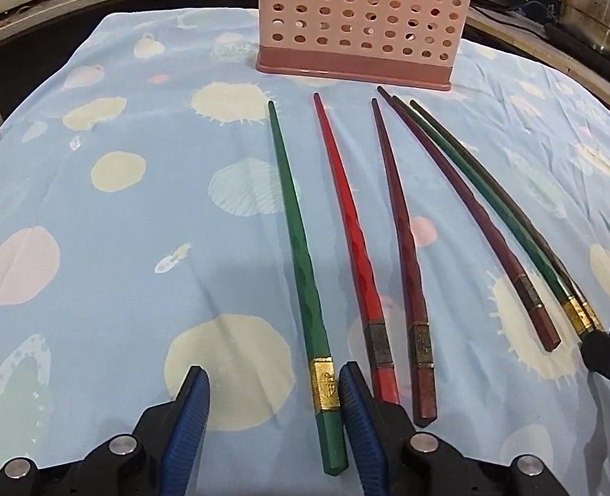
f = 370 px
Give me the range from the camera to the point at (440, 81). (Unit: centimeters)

about 31cm

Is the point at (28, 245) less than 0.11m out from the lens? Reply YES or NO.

NO

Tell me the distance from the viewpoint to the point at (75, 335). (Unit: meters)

about 0.12m

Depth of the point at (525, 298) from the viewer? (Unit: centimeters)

about 16cm

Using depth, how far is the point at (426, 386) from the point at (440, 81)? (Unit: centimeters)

about 30cm

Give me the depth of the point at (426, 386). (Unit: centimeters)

about 12cm

